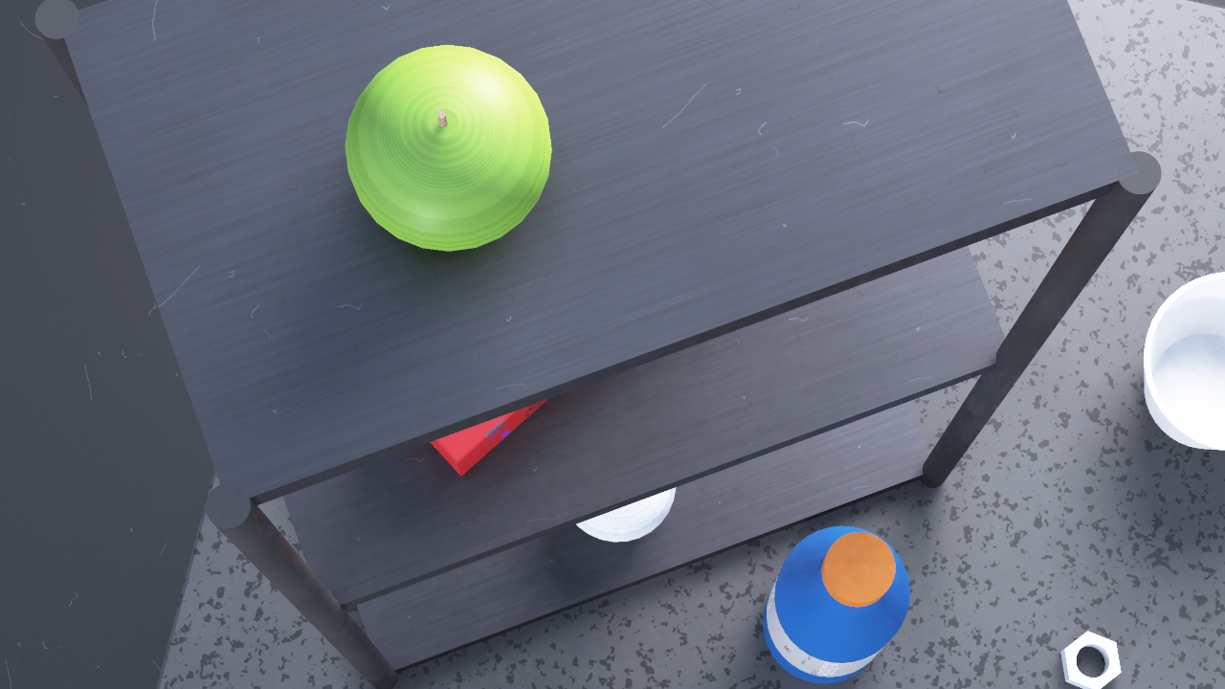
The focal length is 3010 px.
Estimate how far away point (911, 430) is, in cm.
149.6
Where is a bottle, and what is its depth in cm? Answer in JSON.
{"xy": [835, 604], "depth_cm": 129.4}
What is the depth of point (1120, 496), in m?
1.506
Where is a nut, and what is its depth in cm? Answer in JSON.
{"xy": [1107, 654], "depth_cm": 147.8}
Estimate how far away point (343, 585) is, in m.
1.184
